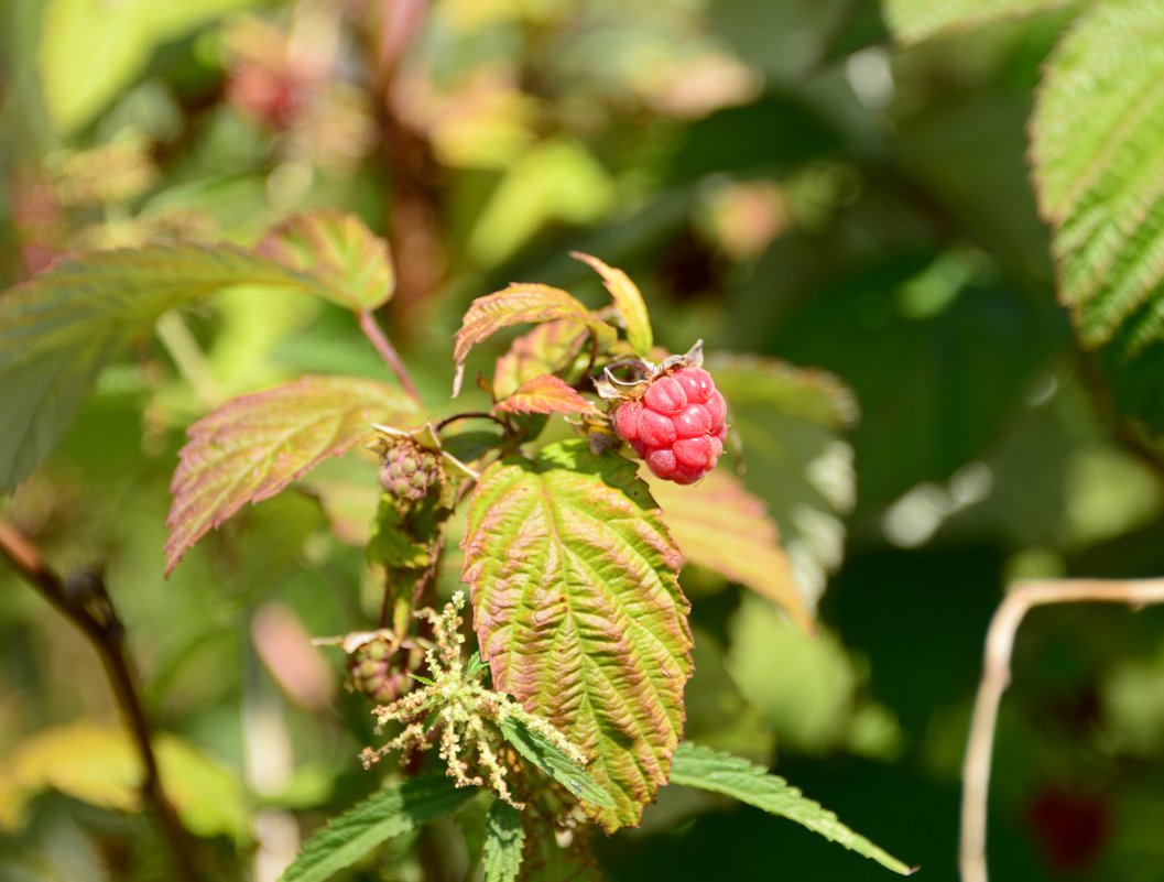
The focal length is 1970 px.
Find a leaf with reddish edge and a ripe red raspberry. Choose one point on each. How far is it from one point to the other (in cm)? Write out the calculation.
Leaf with reddish edge: at (584, 611), depth ~ 29.5 cm
Ripe red raspberry: at (676, 425), depth ~ 29.3 cm
Gap in the image plane ~ 3.1 cm
Depth gap = 29.5 - 29.3 = 0.2 cm
Total distance = sqrt(gap in the image plane**2 + depth gap**2) = sqrt(3.1**2 + 0.2**2) = 3.1 cm
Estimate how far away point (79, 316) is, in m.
0.339
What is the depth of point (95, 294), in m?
0.338
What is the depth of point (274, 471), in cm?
31.2
